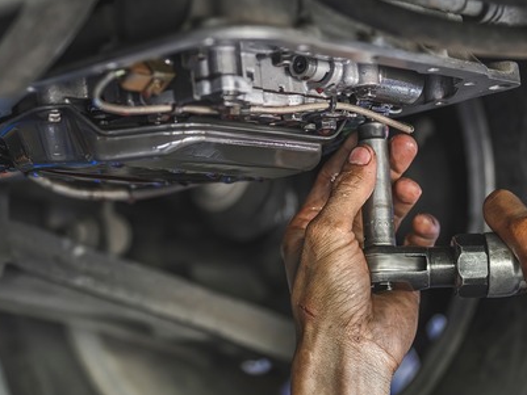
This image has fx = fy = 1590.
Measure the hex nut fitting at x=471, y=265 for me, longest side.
1.7 in.
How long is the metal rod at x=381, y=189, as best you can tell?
3.5 in.
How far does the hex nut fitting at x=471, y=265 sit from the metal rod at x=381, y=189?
3.7 in.
